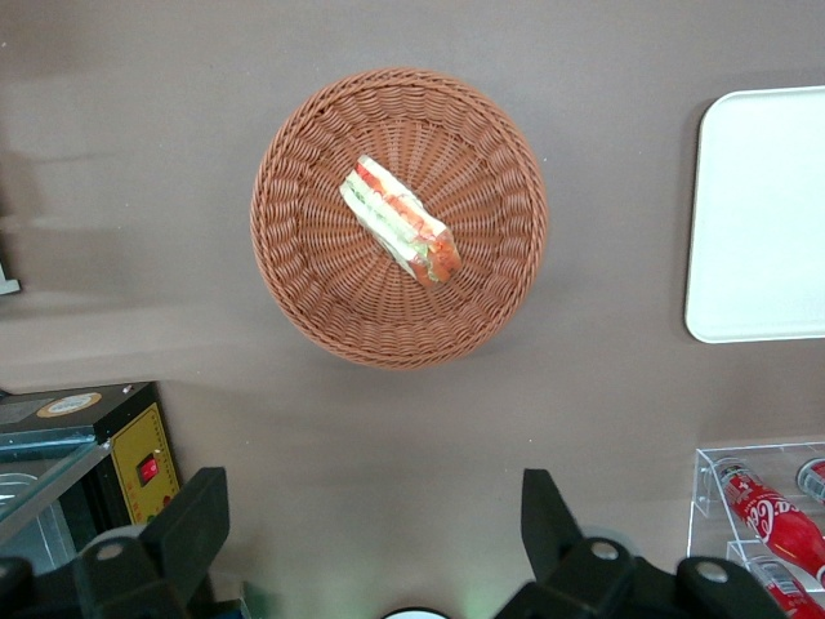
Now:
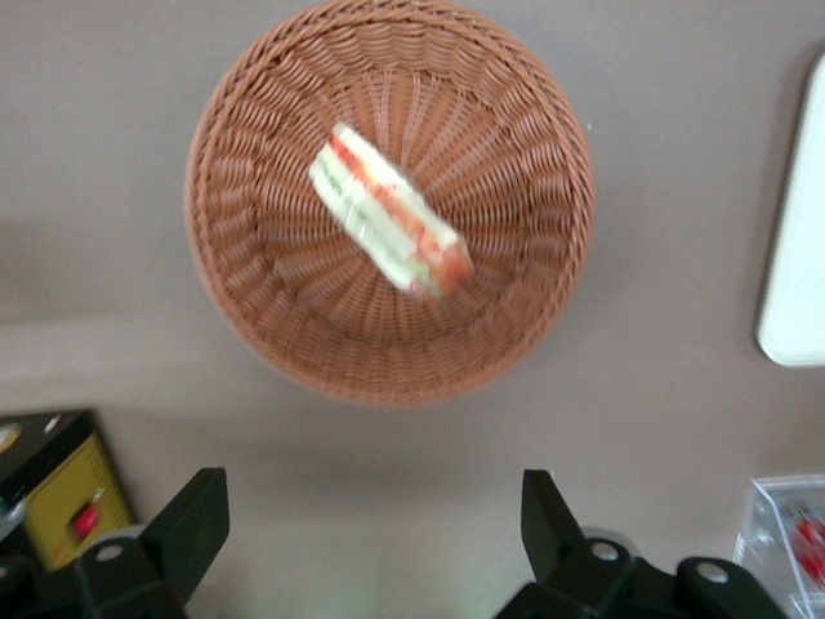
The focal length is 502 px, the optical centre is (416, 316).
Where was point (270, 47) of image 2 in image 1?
[317, 102]
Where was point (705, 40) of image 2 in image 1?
[624, 100]
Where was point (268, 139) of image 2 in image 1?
[310, 167]
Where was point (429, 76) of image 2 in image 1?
[428, 123]
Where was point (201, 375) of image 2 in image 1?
[246, 353]
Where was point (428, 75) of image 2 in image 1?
[427, 122]
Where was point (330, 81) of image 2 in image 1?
[357, 127]
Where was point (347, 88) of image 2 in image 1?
[369, 131]
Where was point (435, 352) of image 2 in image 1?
[432, 330]
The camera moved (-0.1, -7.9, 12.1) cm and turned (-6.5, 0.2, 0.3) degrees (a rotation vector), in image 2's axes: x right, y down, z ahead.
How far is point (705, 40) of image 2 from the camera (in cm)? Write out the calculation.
Same point in image 1: (624, 100)
Lens distortion: small
With the camera's turn undone = (624, 100) rotated by (6.5, -0.2, -0.3) degrees = (633, 28)
Shift in x = 633 - 705 = -72 px
Pixels from centre = 633 - 416 = 217 px
Depth = (focal length · move right - pixels from centre · move ahead) / shift = (502 · (-0.1) - 217 · 12.1) / (-72) = (-50.2 - 2625.7) / (-72) = -2675.9 / (-72) = 37.2 cm
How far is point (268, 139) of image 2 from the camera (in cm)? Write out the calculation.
Same point in image 1: (310, 167)
Lens distortion: small
With the camera's turn undone = (310, 167) rotated by (6.5, -0.2, -0.3) degrees = (303, 103)
Shift in y = 103 - 139 = -36 px
Pixels from centre = 103 - 316 = -213 px
Depth = (focal length · move down - pixels from centre · move ahead) / shift = (502 · (-7.9) - (-213) · 12.1) / (-36) = (-3965.8 - (-2577.3)) / (-36) = -1388.5 / (-36) = 38.6 cm
